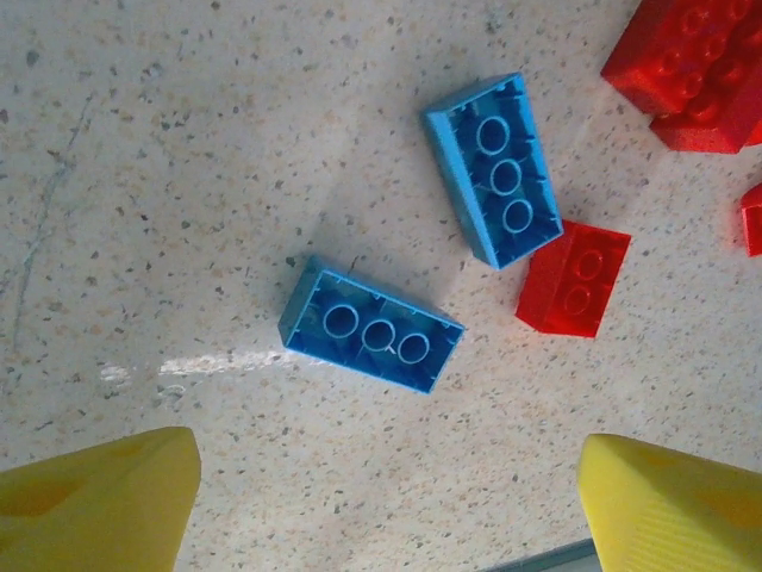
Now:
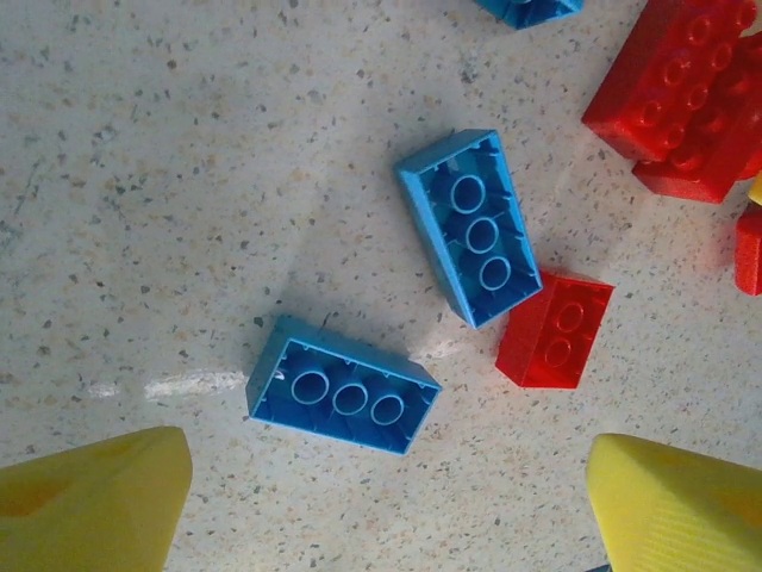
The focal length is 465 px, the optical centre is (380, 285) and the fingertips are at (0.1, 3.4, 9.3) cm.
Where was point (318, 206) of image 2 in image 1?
[349, 149]
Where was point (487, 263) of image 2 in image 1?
[510, 206]
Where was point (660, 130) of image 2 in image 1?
[678, 79]
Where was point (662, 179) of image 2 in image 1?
[679, 132]
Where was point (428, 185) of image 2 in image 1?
[455, 124]
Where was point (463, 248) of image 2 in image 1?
[487, 191]
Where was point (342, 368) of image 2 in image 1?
[370, 309]
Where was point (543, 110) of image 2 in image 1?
[564, 62]
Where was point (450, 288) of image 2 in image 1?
[474, 231]
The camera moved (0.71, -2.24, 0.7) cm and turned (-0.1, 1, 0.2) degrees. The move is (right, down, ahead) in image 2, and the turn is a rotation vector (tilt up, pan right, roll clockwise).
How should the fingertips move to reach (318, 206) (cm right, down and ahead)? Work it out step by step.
Same point in image 1: (349, 149)
Lens distortion: small
With the camera's turn undone = (349, 149) rotated by (0.1, -1, -0.2) degrees = (340, 148)
Parallax in y = 148 - 206 = -58 px
Pixels from centre = 148 - 285 = -137 px
Depth = (focal length * move down - pixels from centre * move ahead) / parallax = (465 * (-2.24) - (-137) * 0.7) / (-58) = (-1041.6 - (-95.9)) / (-58) = -945.7 / (-58) = 16.3 cm
Right of the camera = (x - centre x) * depth / focal length = (318 - 380) * 16.3 / 465 = -2.2 cm
Down from the camera = (y - centre y) * depth / focal length = (206 - 285) * 16.3 / 465 = -2.8 cm
From the fingertips = (right, down, depth) - fingertips = (-2.2, -2.8, 16.3) - (0.1, 3.4, 9.3) = (-2.3, -6.2, 7.0) cm
Between the fingers? no
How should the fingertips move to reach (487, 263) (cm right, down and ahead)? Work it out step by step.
Same point in image 1: (510, 206)
Lens distortion: small
With the camera's turn undone = (510, 206) rotated by (0.1, -1, -0.2) degrees = (501, 205)
Parallax in y = 205 - 263 = -58 px
Pixels from centre = 205 - 285 = -80 px
Depth = (focal length * move down - pixels from centre * move ahead) / parallax = (465 * (-2.24) - (-80) * 0.7) / (-58) = (-1041.6 - (-56)) / (-58) = -985.6 / (-58) = 17.0 cm
Right of the camera = (x - centre x) * depth / focal length = (487 - 380) * 17.0 / 465 = 3.9 cm
Down from the camera = (y - centre y) * depth / focal length = (263 - 285) * 17.0 / 465 = -0.8 cm
From the fingertips = (right, down, depth) - fingertips = (3.9, -0.8, 17.0) - (0.1, 3.4, 9.3) = (3.8, -4.2, 7.7) cm
Between the fingers? no
